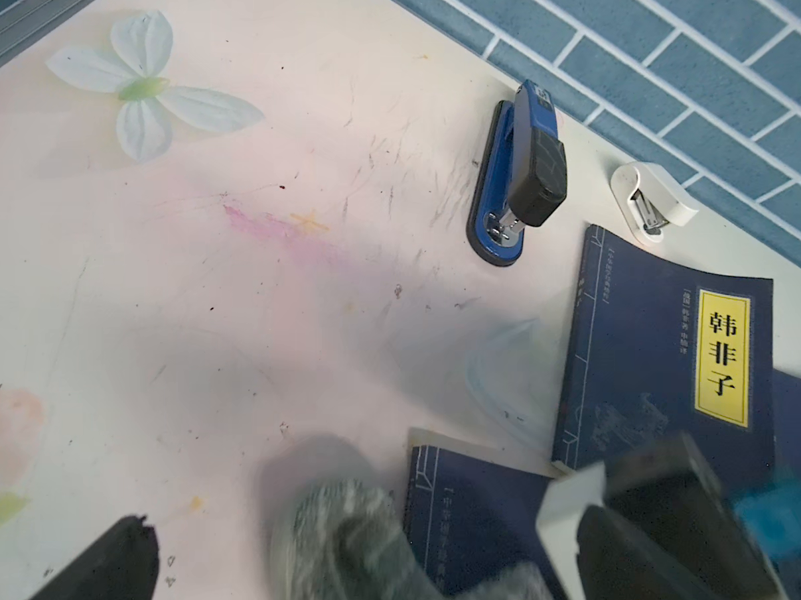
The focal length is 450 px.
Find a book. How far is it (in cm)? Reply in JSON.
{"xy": [669, 356], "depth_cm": 29.7}
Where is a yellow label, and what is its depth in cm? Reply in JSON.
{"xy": [723, 361], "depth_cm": 29.5}
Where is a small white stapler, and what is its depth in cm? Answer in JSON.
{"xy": [652, 198], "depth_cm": 35.4}
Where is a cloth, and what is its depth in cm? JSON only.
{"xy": [351, 582], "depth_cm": 17.8}
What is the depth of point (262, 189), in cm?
26.6
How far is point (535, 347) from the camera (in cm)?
28.3
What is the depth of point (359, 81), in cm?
33.7
